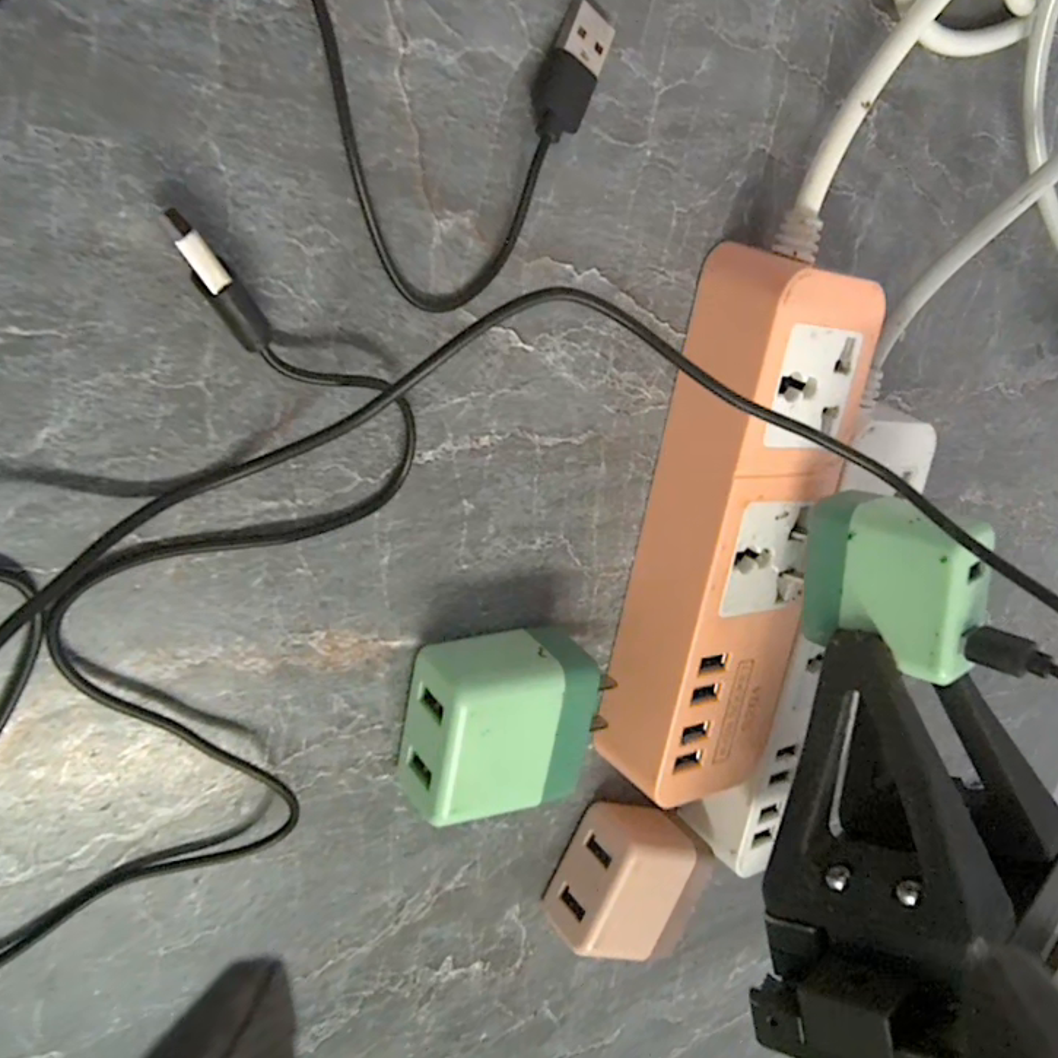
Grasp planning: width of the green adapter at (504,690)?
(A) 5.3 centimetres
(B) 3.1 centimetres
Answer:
(A)
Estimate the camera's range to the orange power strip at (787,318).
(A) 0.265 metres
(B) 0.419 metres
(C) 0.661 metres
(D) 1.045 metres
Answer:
(A)
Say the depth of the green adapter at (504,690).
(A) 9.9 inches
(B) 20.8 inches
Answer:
(A)
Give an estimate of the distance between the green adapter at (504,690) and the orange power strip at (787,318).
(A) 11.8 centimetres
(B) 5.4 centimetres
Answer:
(A)
